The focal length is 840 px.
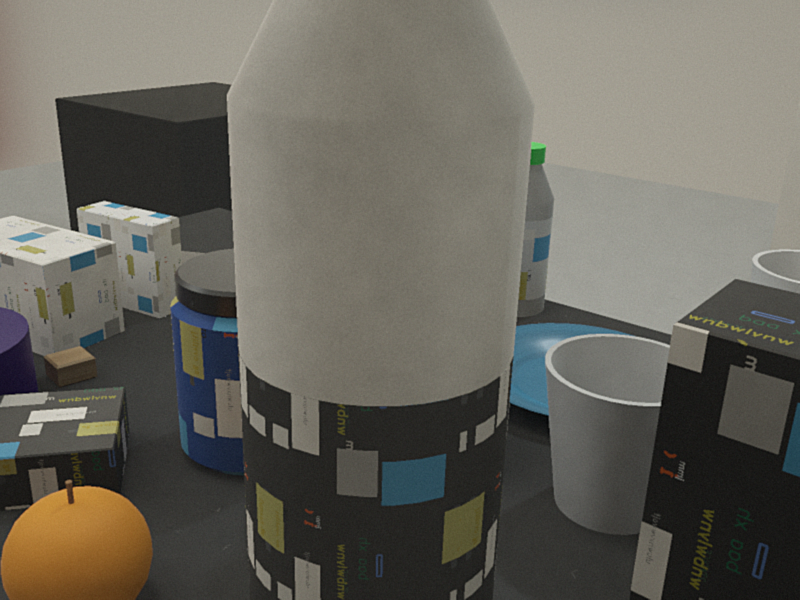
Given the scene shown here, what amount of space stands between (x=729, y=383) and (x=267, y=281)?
0.523ft

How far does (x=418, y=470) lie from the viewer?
24.1 centimetres

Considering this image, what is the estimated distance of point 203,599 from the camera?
1.243ft

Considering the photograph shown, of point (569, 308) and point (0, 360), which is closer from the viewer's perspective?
point (0, 360)

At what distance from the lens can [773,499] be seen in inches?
11.16

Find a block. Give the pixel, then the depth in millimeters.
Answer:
(70,366), 561 millimeters

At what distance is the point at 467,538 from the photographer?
10.29 inches

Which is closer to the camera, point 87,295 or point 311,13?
point 311,13

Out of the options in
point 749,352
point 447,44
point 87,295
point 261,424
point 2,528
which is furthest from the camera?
point 87,295

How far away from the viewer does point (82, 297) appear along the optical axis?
0.607 metres

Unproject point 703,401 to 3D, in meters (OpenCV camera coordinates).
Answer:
(0.105, 0.035, 0.290)

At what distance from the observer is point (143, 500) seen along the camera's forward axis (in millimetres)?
447

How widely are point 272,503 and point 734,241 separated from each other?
13.435ft

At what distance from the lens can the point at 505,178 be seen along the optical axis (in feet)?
0.734

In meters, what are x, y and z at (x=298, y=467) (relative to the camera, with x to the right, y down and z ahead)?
(-0.030, 0.049, 0.245)

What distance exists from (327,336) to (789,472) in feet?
0.538

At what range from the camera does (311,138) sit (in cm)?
20.7

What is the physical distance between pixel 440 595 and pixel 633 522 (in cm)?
19.8
